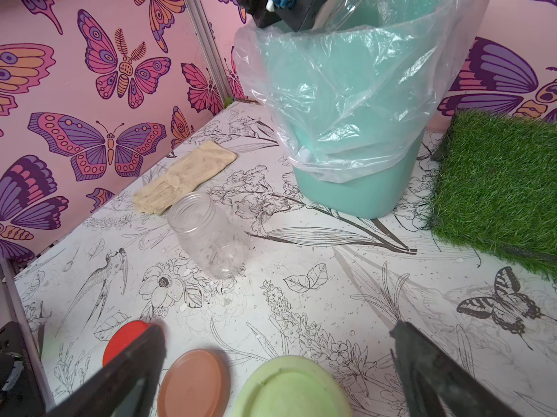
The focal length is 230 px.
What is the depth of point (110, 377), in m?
0.07
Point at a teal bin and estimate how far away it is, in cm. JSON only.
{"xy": [368, 196], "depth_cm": 34.1}
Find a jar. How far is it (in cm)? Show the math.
Position in the image: (208, 236)
Edges: (177, 202), (239, 270)
Span in pixels = √((239 - 177)² + (270 - 202)²) = 92 px
True span ≈ 13.4 cm
Distance from the camera = focal length · true span / span in pixels = 230 · 13.4 / 92 = 33.5 cm
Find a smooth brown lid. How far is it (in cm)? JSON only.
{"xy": [194, 390], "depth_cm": 27.5}
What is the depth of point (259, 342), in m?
0.31
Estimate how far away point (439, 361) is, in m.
0.07
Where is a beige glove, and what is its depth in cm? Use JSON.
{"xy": [206, 161], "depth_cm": 59.7}
